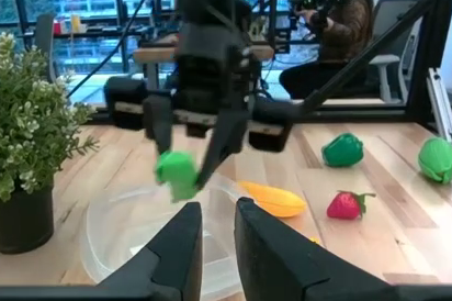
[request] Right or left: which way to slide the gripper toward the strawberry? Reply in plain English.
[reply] From what I can see, right.
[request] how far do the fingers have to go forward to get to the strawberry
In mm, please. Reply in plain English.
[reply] Around 269 mm forward.
